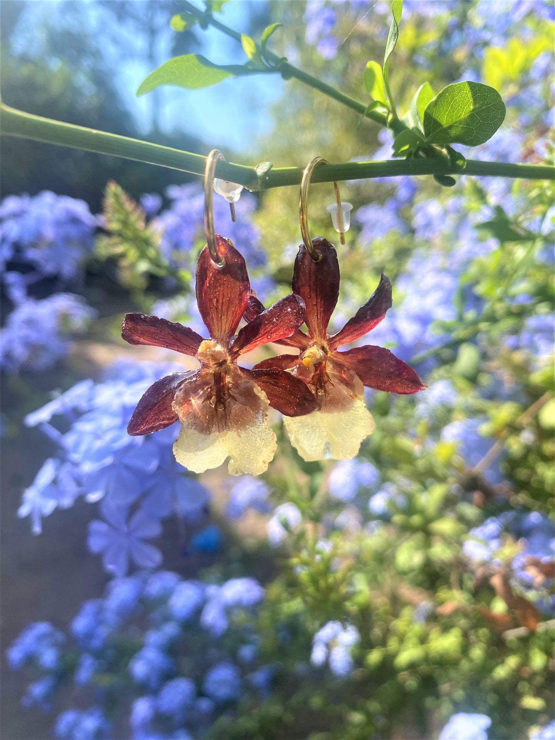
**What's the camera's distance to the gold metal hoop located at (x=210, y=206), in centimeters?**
8.6 centimeters

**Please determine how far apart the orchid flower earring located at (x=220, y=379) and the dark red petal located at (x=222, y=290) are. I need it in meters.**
0.015 meters

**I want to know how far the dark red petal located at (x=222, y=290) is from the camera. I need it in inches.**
3.8 inches

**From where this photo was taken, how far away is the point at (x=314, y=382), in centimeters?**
10.1 centimeters

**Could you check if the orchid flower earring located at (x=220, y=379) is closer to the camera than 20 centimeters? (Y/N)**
Y

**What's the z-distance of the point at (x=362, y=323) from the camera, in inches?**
3.9 inches

